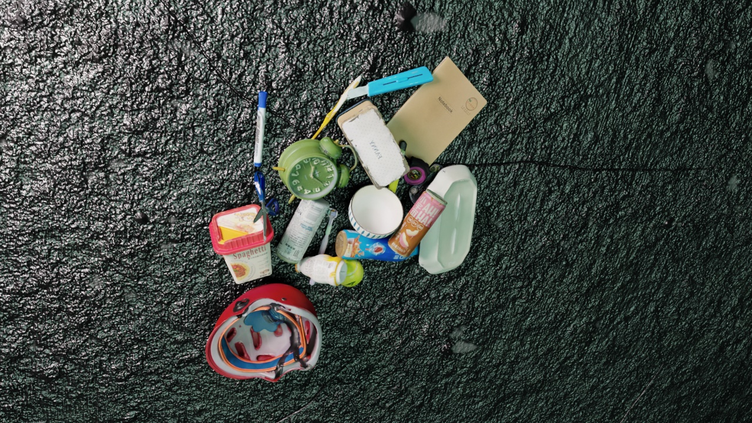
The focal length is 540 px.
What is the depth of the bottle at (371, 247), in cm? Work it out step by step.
Endpoints: (335, 254), (407, 258)
Actual span ~ 16.1 cm
Span in pixels = sqrt((407 - 335)**2 + (258 - 254)**2) = 72 px
Depth = focal length * actual span / span in pixels = 540 * 16.1 / 72 = 120.8 cm
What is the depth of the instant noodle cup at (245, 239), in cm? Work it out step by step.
Endpoints: (241, 206), (241, 283)
Actual span ~ 15.4 cm
Span in pixels = 283 - 206 = 77 px
Depth = focal length * actual span / span in pixels = 540 * 15.4 / 77 = 108.0 cm
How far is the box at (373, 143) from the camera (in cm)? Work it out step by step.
Endpoints: (352, 107), (394, 180)
Actual span ~ 17.1 cm
Span in pixels = sqrt((394 - 352)**2 + (180 - 107)**2) = 84 px
Depth = focal length * actual span / span in pixels = 540 * 17.1 / 84 = 109.9 cm
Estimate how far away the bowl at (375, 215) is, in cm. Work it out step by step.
Endpoints: (347, 211), (403, 211)
Actual span ~ 11.9 cm
Span in pixels = 403 - 347 = 56 px
Depth = focal length * actual span / span in pixels = 540 * 11.9 / 56 = 114.8 cm
